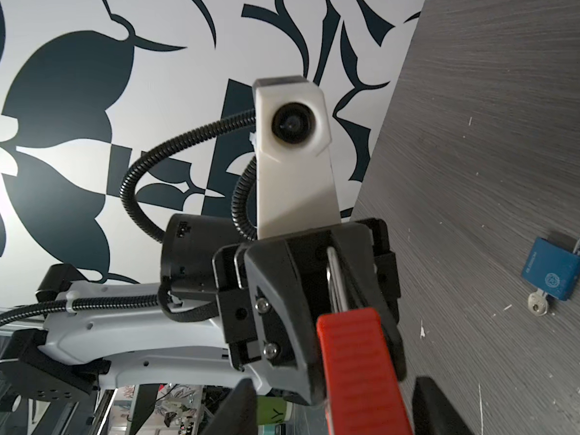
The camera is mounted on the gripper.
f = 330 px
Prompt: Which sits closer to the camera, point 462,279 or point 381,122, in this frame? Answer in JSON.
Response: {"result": "point 462,279"}

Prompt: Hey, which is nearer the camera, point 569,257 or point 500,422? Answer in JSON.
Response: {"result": "point 569,257"}

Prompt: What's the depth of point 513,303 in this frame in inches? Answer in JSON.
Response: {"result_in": 10.6}

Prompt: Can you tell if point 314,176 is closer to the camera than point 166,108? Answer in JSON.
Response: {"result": true}

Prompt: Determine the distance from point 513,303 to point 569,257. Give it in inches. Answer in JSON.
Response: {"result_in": 2.7}

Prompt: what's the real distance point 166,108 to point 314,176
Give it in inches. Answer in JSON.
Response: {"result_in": 21.2}

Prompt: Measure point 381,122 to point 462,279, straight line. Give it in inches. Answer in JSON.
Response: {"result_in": 16.9}

